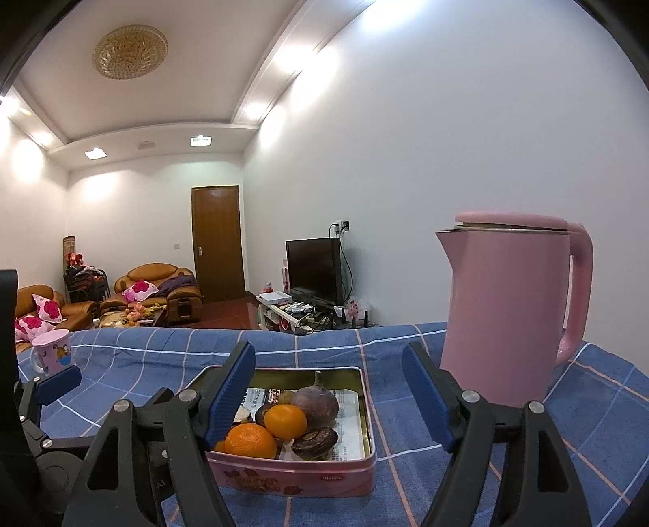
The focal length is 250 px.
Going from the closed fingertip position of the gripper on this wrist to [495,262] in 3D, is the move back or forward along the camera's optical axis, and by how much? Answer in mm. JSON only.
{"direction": "forward", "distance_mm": 32}

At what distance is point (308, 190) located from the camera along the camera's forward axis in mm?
2137

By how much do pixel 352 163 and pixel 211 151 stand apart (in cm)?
359.6

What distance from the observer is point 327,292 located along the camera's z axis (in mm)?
1739

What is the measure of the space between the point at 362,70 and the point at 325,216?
1195 mm

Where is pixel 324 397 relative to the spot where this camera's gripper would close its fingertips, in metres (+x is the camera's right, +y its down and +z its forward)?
(-0.004, 0.083, 0.103)

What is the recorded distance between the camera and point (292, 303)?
2.094 metres

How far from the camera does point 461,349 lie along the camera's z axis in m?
0.205

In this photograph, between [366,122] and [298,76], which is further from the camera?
[298,76]

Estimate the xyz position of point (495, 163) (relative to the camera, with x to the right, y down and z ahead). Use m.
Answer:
(0.677, -0.464, 0.755)

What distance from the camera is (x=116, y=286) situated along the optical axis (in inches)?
112.44

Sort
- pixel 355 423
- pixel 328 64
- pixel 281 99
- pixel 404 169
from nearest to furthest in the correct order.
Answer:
pixel 355 423 → pixel 404 169 → pixel 328 64 → pixel 281 99

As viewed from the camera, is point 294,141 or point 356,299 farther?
point 294,141

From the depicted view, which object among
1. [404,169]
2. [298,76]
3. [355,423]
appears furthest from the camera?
[298,76]

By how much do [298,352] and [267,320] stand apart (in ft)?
6.969

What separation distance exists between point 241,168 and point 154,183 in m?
1.691

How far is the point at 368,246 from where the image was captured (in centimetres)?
154.0

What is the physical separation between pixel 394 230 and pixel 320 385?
1.215m

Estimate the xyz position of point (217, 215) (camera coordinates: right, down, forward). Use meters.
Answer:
(-1.971, -1.136, 4.069)

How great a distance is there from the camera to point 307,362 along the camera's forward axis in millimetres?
323

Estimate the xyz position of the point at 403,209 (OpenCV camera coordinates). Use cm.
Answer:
(41.0, -37.1, 125.5)

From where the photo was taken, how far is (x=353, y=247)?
5.502 ft

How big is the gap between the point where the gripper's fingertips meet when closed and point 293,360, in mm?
215

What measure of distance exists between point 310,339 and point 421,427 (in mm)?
195

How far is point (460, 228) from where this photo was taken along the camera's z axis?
193mm

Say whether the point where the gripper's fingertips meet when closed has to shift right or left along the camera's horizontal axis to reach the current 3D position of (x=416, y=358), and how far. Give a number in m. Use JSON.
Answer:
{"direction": "right", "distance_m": 0.037}

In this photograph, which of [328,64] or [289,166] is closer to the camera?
[328,64]
